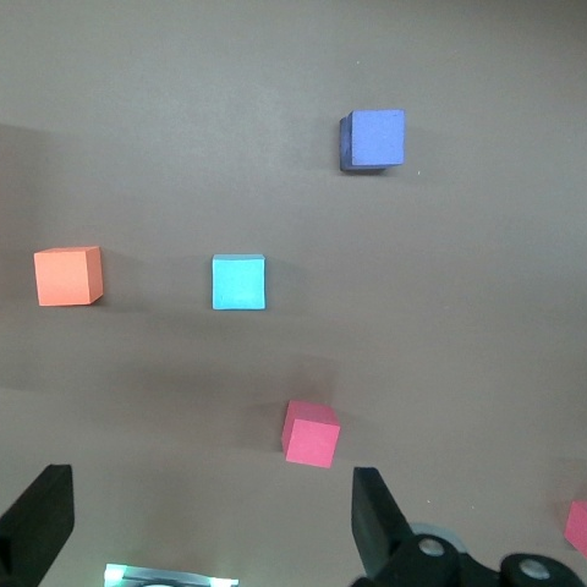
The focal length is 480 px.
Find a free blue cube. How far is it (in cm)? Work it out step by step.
Location: (239, 274)
Edges: (239, 254), (239, 308)
Size in the image = 308 - 254 = 54 px
True size ≈ 6.3 cm
Distance = focal length * true size / size in the image = 480 * 6.3 / 54 = 56.0 cm
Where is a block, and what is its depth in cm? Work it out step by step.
Location: (67, 272)
Edges: (37, 279), (101, 273)
Size in the image = sqrt((101 - 37)^2 + (279 - 273)^2) = 64 px
True size ≈ 7.6 cm
Distance = focal length * true size / size in the image = 480 * 7.6 / 64 = 57.0 cm
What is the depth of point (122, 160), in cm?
57.9
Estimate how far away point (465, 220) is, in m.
0.60
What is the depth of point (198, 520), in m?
0.68
